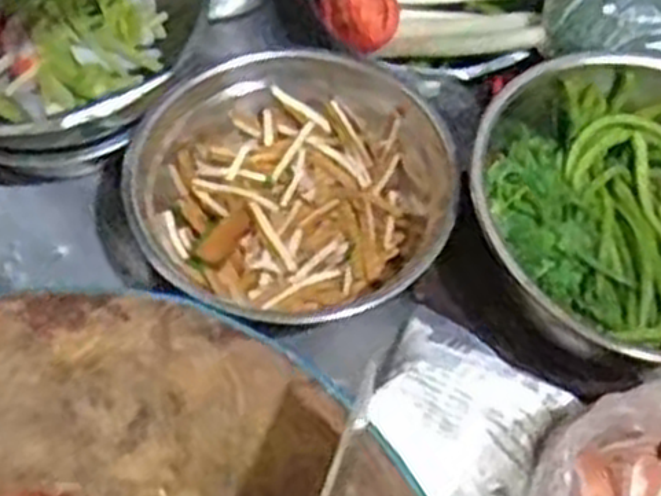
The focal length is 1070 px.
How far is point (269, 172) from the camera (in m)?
0.688
